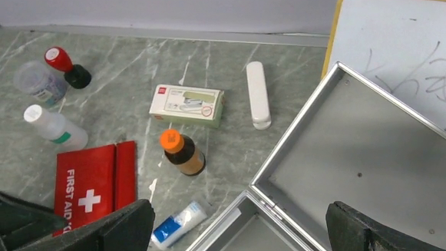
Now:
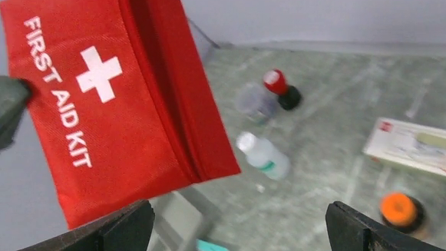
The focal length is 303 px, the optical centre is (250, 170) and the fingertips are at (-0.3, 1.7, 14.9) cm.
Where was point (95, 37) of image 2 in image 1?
out of view
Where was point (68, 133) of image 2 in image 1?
out of view
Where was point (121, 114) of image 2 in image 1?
out of view
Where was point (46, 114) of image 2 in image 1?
out of view
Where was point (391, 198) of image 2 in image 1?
[166, 134]
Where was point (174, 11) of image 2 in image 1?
out of view
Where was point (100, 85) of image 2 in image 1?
out of view
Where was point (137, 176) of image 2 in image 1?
out of view
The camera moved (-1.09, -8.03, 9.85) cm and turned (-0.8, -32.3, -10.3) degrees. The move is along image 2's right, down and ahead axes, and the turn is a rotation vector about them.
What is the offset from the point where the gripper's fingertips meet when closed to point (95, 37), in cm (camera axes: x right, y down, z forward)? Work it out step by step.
In image 1: out of view, so can't triangulate
Depth: about 20.2 cm
Right of the camera: about -10.5 cm
Down from the camera: about -9.0 cm
Offset = (right, down, depth) - fingertips = (-10.5, -9.0, 20.2) - (-0.3, 1.7, 14.9) = (-10.2, -10.7, 5.3) cm
Between the fingers? no
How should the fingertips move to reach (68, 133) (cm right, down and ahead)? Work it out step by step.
In image 1: out of view, so can't triangulate
Depth: about 21.6 cm
Right of the camera = (x - centre x) * depth / focal length = (68 - 250) * 21.6 / 303 = -13.0 cm
Down from the camera = (y - centre y) * depth / focal length = (133 - 170) * 21.6 / 303 = -2.6 cm
Offset = (right, down, depth) - fingertips = (-13.0, -2.6, 21.6) - (-0.3, 1.7, 14.9) = (-12.7, -4.3, 6.7) cm
Between the fingers? no
